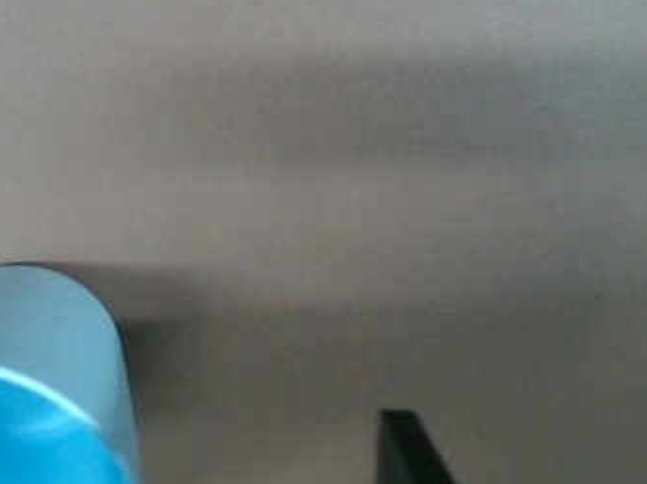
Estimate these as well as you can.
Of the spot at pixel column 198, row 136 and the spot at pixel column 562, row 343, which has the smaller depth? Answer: The spot at pixel column 198, row 136.
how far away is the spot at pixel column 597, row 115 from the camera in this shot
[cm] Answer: 22.9 centimeters.
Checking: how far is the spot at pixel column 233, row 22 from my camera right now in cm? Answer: 20.0 centimeters.
